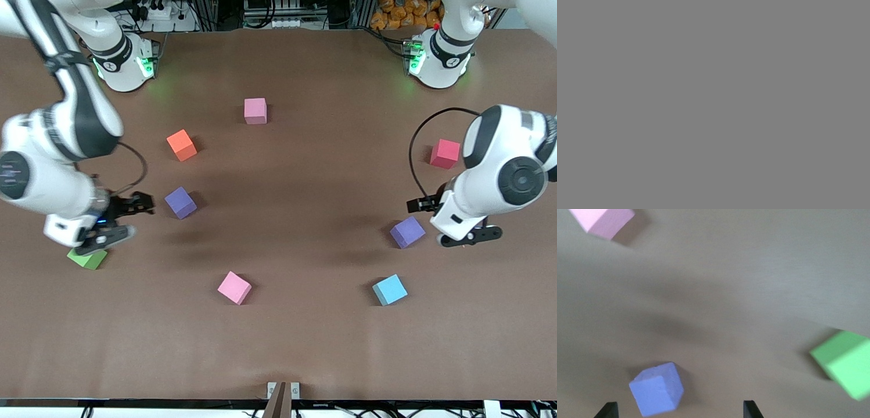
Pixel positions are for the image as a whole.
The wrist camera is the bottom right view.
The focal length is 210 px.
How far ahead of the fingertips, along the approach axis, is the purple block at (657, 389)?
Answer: 15.1 centimeters
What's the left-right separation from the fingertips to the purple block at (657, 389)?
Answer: 4.6 centimeters left
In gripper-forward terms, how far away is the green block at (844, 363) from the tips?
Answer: 10.6 centimeters
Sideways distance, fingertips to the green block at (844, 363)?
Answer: 20.3 centimeters right
